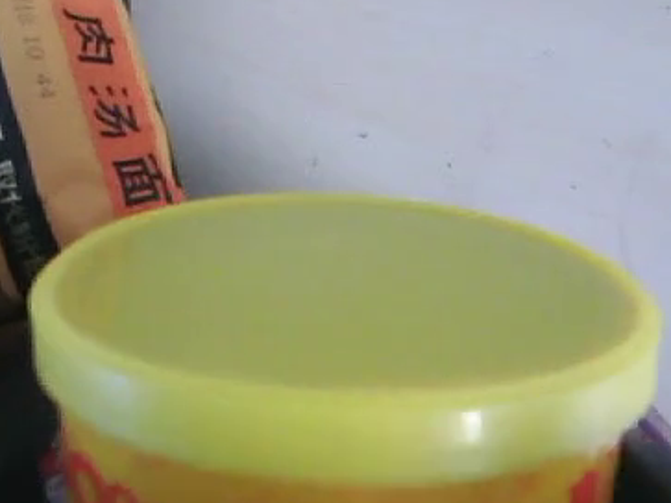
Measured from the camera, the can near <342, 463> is 2.9 inches away.
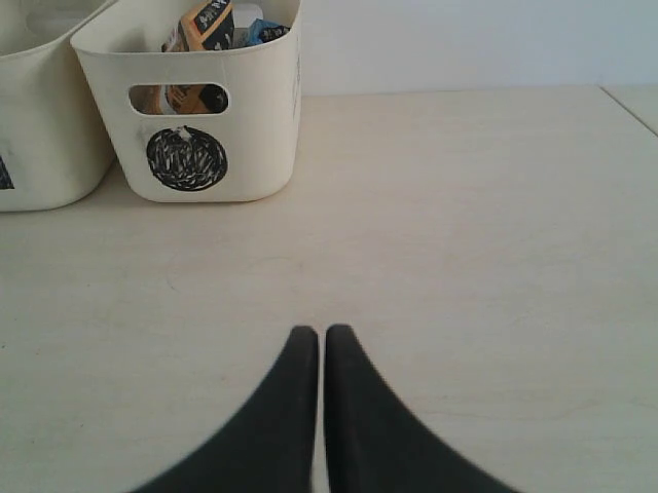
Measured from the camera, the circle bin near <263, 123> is 16.6 inches away.
